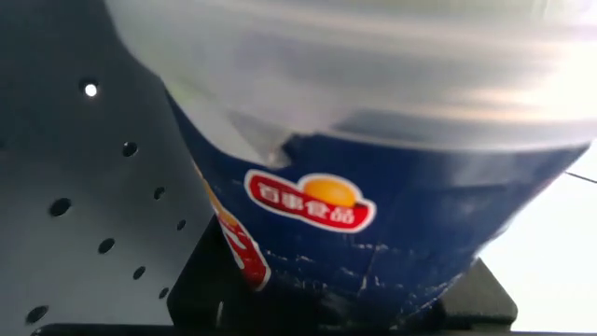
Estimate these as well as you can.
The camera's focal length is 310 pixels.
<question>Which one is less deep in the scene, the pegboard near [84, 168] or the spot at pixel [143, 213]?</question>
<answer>The pegboard near [84, 168].</answer>
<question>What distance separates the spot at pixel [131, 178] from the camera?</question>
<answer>10 centimeters.</answer>
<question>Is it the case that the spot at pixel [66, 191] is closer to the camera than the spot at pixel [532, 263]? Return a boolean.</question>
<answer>True</answer>
